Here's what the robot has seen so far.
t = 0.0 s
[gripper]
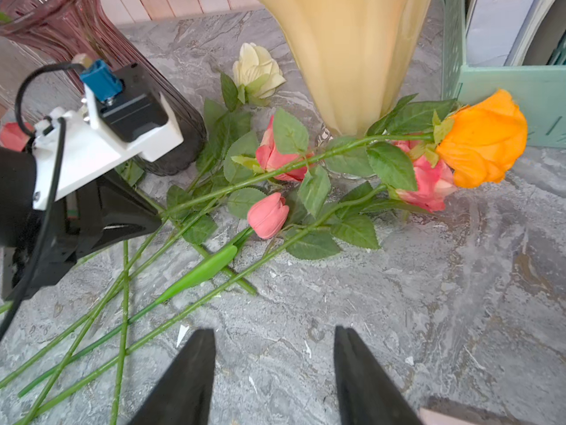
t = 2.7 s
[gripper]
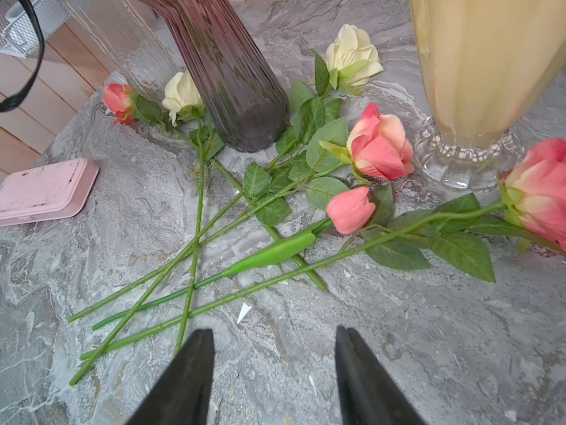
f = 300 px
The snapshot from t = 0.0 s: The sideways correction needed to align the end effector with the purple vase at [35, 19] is 185 millimeters left.
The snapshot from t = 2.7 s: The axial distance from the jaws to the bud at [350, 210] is 167 millimeters.
